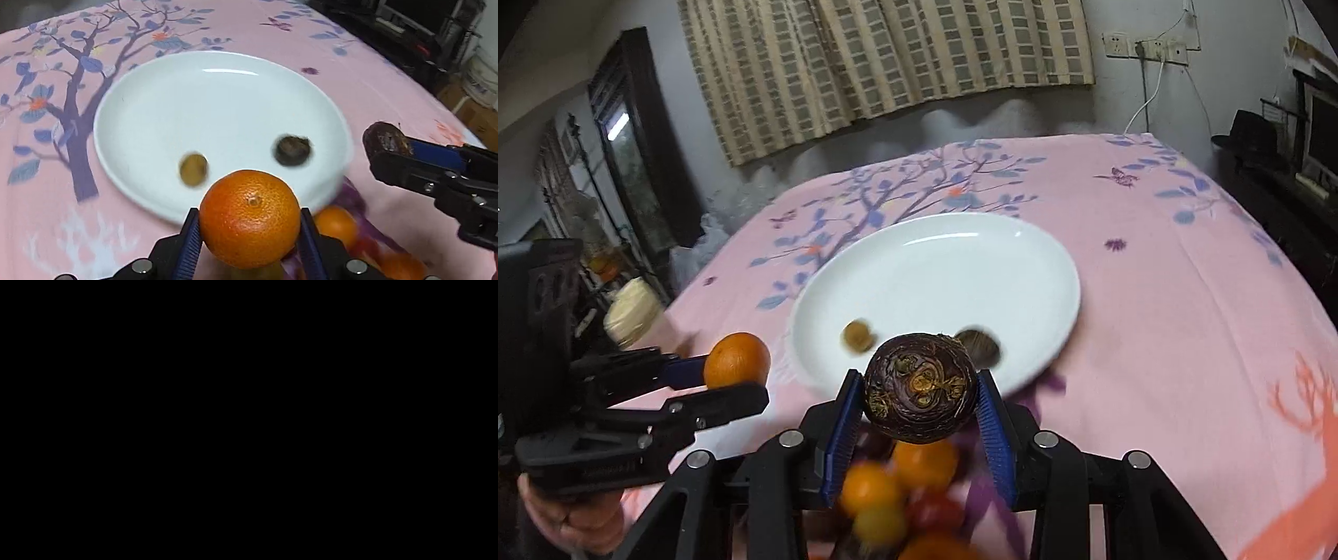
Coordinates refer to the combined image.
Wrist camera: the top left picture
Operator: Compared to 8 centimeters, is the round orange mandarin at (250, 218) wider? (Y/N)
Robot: N
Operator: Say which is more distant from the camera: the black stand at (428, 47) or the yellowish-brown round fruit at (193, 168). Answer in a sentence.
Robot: The black stand is further away.
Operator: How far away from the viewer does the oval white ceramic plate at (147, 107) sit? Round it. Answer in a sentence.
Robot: The depth is 28 centimeters.
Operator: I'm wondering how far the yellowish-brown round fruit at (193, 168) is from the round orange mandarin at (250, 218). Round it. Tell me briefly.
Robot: approx 12 centimeters
